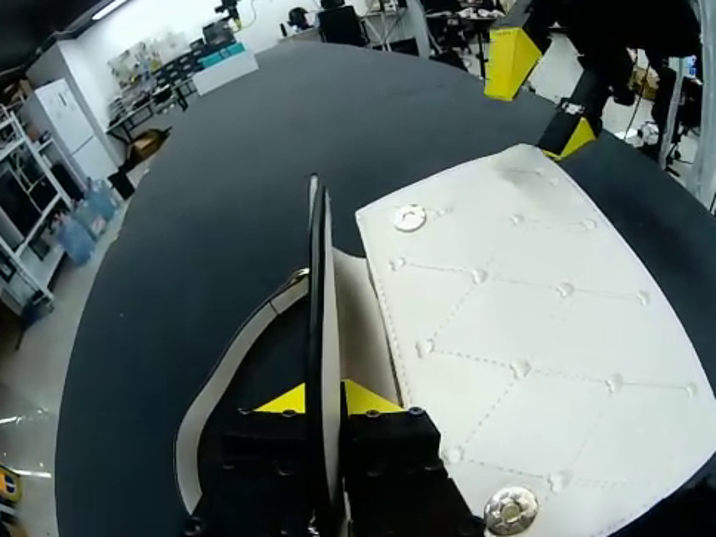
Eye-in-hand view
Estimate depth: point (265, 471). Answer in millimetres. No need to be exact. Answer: 67
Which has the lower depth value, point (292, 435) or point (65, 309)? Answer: point (292, 435)
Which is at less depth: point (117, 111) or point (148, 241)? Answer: point (148, 241)
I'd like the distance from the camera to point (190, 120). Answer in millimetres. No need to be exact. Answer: 817
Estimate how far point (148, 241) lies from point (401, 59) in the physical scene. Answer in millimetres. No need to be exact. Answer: 683
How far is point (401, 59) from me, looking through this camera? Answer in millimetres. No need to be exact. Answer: 643
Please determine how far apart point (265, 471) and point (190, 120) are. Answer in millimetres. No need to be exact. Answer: 1048
